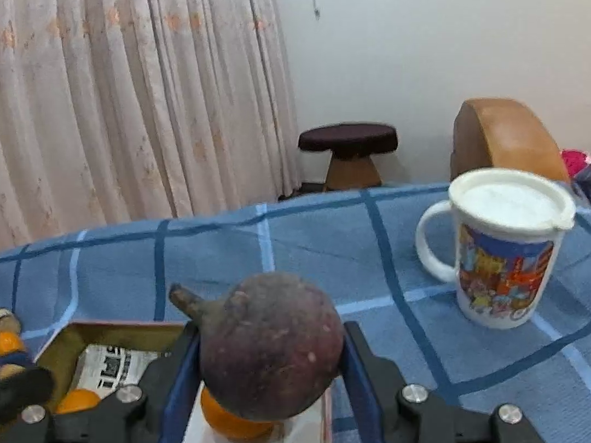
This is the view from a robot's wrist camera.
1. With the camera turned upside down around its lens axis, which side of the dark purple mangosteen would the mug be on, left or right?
Left.
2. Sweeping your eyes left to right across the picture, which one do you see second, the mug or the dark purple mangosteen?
The mug.
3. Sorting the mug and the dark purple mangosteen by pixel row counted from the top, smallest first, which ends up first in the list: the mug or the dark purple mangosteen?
The mug.
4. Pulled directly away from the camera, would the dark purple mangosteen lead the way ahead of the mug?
No.
